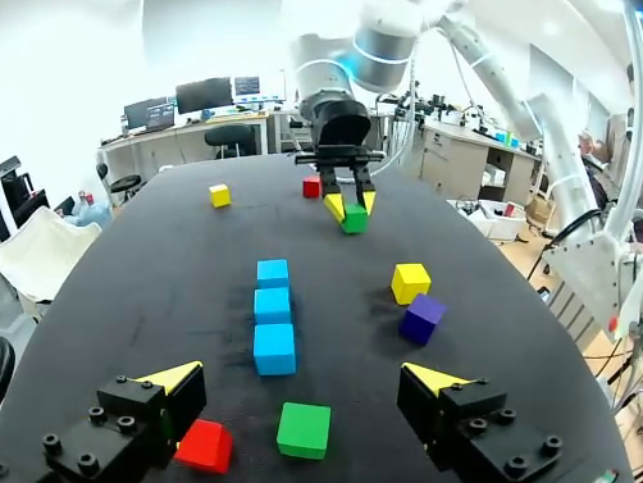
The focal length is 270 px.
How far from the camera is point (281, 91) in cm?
267.9

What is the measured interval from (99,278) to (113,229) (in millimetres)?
159

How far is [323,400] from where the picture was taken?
18.0cm

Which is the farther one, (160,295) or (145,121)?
(145,121)

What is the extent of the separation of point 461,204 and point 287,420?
7.025 feet

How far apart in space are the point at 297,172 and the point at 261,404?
1.747 feet

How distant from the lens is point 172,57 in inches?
87.73

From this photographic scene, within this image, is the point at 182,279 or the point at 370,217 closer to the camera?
the point at 182,279

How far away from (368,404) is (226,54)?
332.3 cm

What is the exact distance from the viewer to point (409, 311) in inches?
8.83

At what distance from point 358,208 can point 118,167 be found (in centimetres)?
305.4

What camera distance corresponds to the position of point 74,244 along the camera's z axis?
3.072 feet

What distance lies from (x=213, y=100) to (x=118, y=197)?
1423 millimetres

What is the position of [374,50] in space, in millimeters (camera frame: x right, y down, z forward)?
(91, -312, 353)

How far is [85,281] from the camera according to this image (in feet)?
0.895

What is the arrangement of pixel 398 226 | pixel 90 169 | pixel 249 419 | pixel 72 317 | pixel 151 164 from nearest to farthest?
pixel 249 419, pixel 72 317, pixel 398 226, pixel 90 169, pixel 151 164

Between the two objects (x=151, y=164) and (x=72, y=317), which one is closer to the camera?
(x=72, y=317)

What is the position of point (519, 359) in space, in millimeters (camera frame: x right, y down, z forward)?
(208, 113, 203)

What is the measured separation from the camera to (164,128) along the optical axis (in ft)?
7.054

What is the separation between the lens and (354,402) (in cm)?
17.9

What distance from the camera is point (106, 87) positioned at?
6.175ft

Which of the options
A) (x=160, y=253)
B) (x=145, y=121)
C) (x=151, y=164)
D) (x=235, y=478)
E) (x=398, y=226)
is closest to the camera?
(x=235, y=478)

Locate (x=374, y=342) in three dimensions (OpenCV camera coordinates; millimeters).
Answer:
(49, 91, 230)
